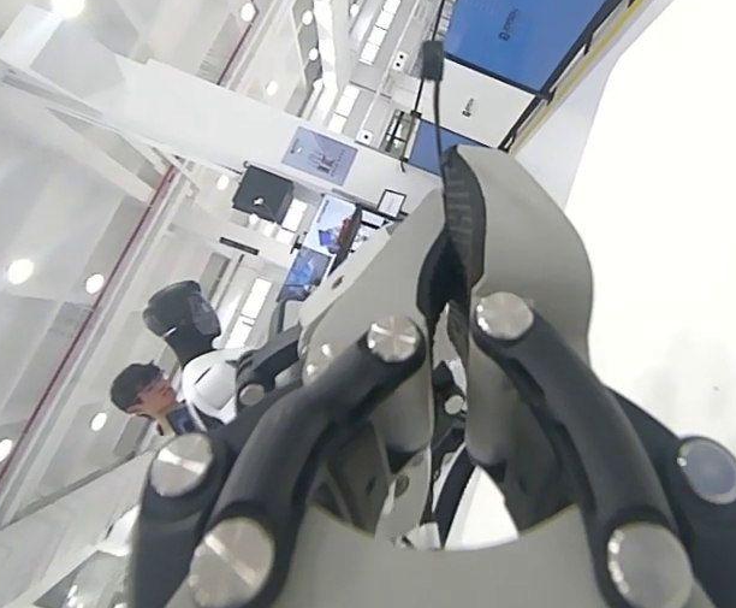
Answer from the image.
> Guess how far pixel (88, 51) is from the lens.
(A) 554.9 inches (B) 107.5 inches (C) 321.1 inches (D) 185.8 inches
D
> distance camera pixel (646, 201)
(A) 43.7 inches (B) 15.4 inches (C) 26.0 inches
B
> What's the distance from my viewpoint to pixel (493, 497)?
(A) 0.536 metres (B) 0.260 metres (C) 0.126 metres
A
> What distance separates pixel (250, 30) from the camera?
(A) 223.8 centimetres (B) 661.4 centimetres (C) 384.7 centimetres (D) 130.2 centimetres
B
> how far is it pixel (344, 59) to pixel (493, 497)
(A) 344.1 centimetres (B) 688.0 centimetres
B
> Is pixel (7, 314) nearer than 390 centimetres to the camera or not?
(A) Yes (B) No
B
